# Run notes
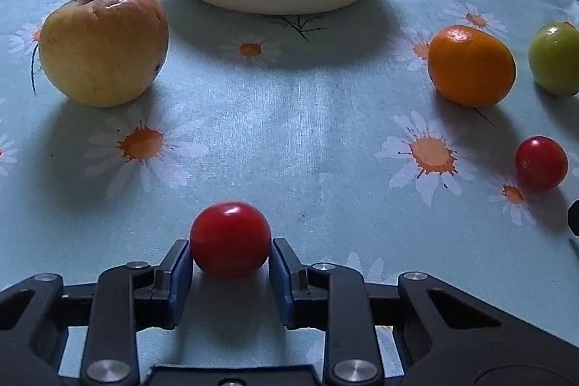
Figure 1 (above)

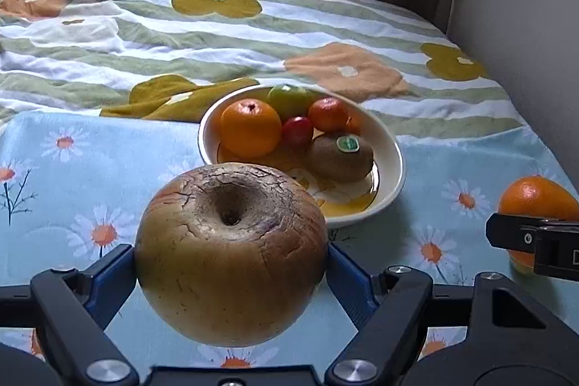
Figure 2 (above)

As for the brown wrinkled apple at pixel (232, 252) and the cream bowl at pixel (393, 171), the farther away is the cream bowl.
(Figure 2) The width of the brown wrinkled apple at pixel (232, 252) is 2.5 inches.
